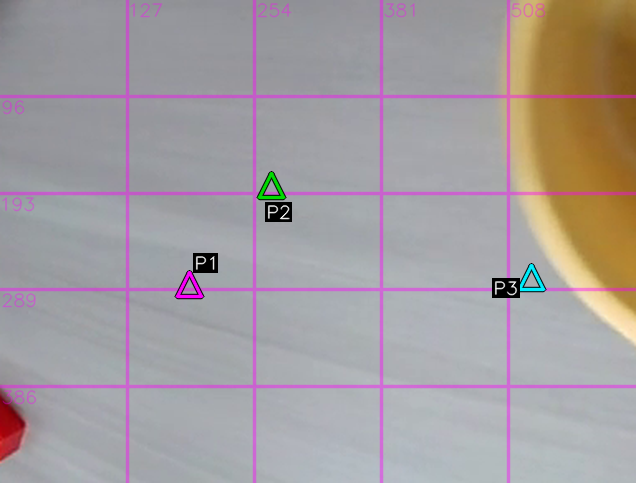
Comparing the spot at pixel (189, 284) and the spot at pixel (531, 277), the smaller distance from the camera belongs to the spot at pixel (531, 277).
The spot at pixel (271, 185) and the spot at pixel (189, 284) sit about 2.4 inches from each other.
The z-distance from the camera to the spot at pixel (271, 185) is 9.4 inches.
